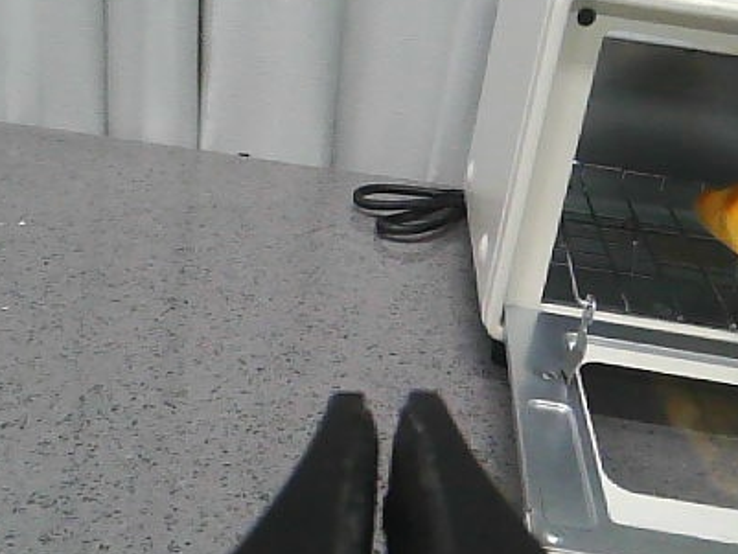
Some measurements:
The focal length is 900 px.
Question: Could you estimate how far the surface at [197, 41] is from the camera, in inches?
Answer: 26.9 in

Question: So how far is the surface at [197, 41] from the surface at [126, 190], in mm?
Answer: 140 mm

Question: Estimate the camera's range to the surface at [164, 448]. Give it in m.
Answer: 0.389 m

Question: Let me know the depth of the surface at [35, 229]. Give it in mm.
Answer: 555 mm

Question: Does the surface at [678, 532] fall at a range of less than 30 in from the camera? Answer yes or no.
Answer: yes

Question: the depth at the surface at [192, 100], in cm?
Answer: 70.1 cm

